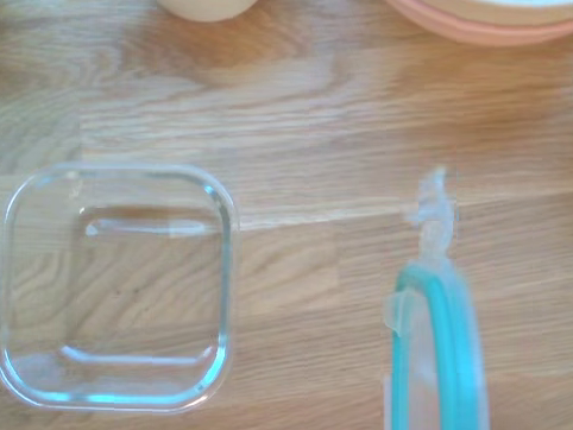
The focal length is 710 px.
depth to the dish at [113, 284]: 44 cm
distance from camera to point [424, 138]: 43 cm
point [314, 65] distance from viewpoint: 44 cm
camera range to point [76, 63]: 46 cm
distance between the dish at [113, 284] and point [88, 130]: 10 cm
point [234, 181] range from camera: 44 cm
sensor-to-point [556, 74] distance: 42 cm
